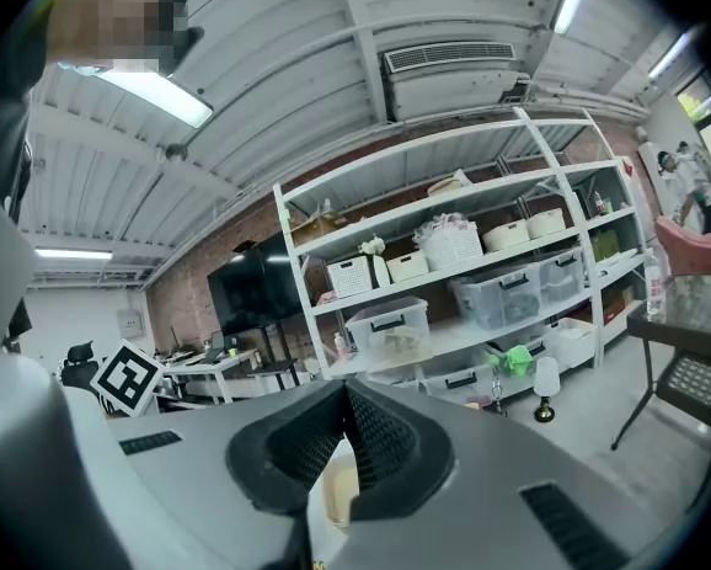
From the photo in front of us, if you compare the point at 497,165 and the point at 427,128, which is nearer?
the point at 497,165

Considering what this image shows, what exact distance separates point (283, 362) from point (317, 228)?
1188 millimetres

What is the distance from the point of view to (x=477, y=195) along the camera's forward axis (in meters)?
1.03

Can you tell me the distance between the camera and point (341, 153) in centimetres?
178.2

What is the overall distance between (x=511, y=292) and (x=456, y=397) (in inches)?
26.33

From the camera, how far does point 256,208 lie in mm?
2020

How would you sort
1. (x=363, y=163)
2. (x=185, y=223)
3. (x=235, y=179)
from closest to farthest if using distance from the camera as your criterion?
(x=363, y=163), (x=235, y=179), (x=185, y=223)

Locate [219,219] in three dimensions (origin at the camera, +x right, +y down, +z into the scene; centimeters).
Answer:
(-176.7, -86.9, 201.0)

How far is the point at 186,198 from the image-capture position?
1.81 m

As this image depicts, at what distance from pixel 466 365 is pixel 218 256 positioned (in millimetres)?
3051

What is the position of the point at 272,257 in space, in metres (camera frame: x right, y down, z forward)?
(-0.678, -0.225, 1.425)

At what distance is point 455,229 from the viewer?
3.265 feet

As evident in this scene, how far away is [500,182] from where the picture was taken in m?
0.91

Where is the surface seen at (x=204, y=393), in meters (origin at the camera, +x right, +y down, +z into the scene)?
(-2.346, 1.707, 2.129)

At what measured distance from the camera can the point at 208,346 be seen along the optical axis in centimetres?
204.5

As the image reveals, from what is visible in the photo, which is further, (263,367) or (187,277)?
(187,277)

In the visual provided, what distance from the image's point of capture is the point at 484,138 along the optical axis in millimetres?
1046

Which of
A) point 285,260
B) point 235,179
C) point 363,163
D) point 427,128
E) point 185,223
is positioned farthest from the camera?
point 185,223

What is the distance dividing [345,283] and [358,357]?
0.53 metres

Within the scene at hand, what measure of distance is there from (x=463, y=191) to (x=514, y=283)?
60.2cm

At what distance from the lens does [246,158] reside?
5.618 ft

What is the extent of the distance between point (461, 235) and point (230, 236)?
2542mm

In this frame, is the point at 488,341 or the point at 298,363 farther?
the point at 298,363
